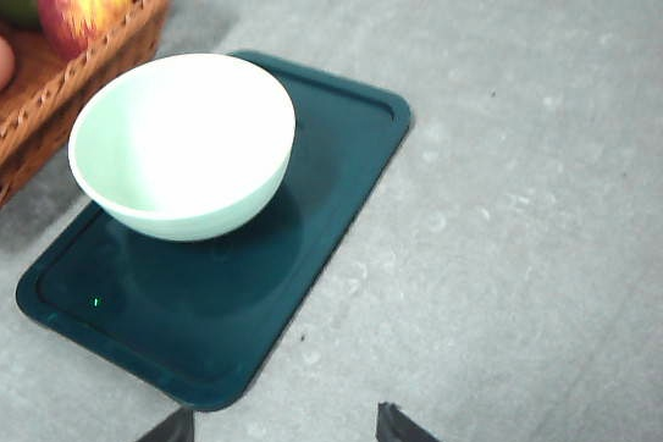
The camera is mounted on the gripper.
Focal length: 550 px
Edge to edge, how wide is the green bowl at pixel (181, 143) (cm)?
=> 12.5 cm
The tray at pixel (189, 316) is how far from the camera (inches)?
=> 12.9 in
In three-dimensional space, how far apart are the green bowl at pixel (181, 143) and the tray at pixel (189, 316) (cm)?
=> 12.1 cm
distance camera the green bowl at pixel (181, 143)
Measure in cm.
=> 36.8 cm
